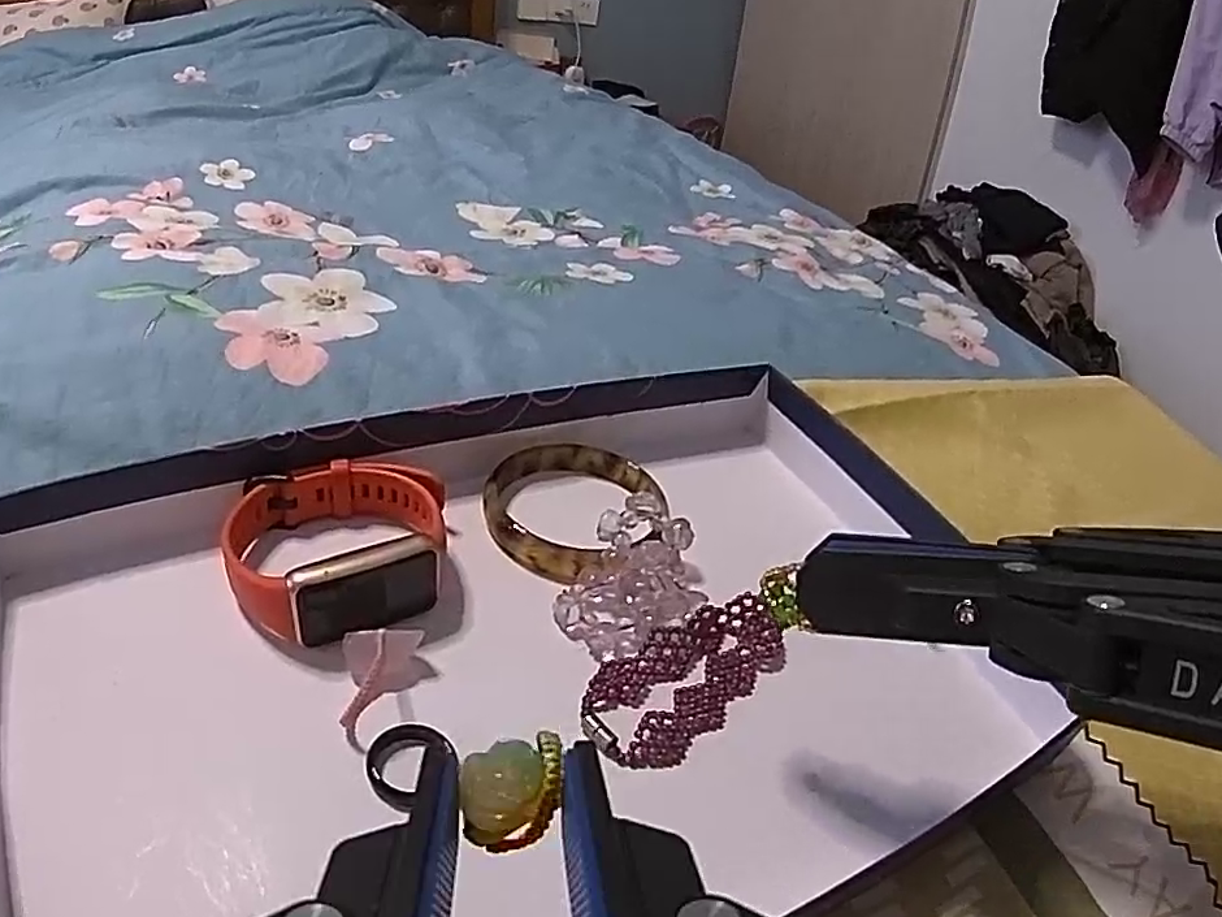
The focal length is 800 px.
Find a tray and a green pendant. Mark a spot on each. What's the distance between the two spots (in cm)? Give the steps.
Tray: pixel (82, 713), depth ≈ 19.5 cm
Green pendant: pixel (498, 794), depth ≈ 12.4 cm
Gap in the image plane ≈ 11.4 cm
Depth gap = 19.5 - 12.4 = 7.1 cm
Straight-line distance = √(gap in the image plane² + depth gap²) = √(11.4² + 7.1²) = 13.4 cm
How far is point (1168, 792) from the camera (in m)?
0.197
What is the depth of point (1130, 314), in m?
1.240
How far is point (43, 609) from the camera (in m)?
0.219
